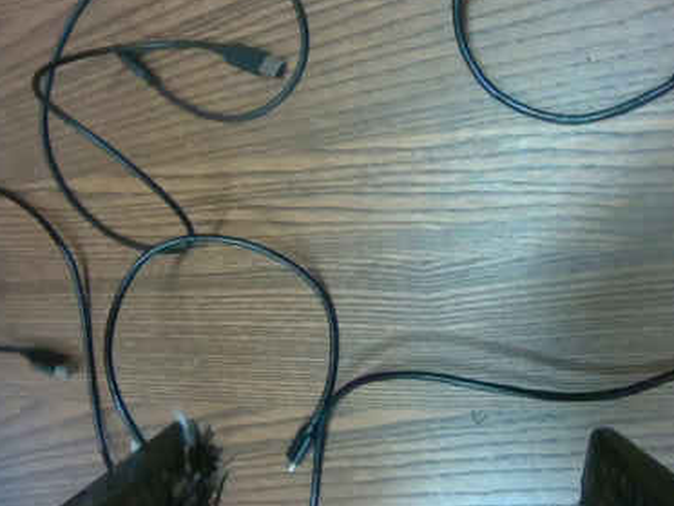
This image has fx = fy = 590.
I want to know how far point (x=432, y=414) is from the camera.
~35.2 centimetres.
What is the distance between the camera and point (x=669, y=303)?
~29.2 centimetres.
If I'm looking through this camera, how far away is point (x=488, y=329)?
~33.3 centimetres.
Which one is farther, camera-wise: point (x=421, y=19) or point (x=42, y=399)?
Point (x=42, y=399).
Say the depth of point (x=625, y=360).
~30.4 centimetres.
camera to point (x=526, y=427) distance pls
~33.0 centimetres.
Between point (x=669, y=303) and point (x=421, y=19), how far is it?
~20.7 centimetres.
